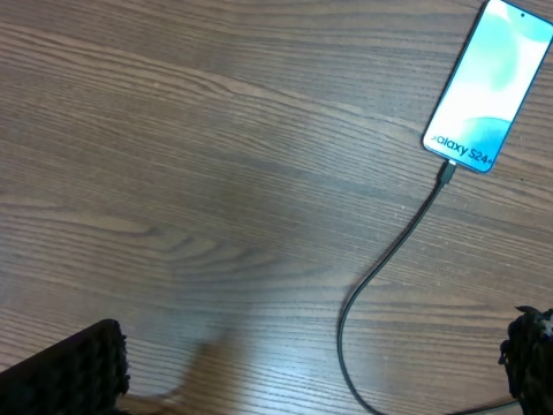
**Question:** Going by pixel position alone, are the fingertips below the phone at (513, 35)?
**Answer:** Yes.

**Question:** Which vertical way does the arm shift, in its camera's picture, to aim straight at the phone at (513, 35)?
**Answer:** Shift up.

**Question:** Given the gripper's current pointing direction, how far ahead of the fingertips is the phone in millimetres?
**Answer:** 325 millimetres forward.

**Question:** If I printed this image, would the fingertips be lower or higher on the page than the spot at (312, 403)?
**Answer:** In the image, the fingertips appear higher than the spot at (312, 403).

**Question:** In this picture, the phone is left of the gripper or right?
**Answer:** I'm going with right.

